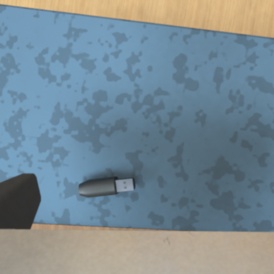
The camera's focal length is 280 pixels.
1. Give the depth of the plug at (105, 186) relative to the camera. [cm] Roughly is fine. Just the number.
19
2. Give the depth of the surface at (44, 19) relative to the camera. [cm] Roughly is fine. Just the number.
21
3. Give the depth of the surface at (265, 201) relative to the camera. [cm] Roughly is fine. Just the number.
18
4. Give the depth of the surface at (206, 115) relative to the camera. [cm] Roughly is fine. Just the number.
19
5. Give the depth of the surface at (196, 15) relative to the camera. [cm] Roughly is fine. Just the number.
77
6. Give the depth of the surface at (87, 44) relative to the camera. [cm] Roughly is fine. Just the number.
20
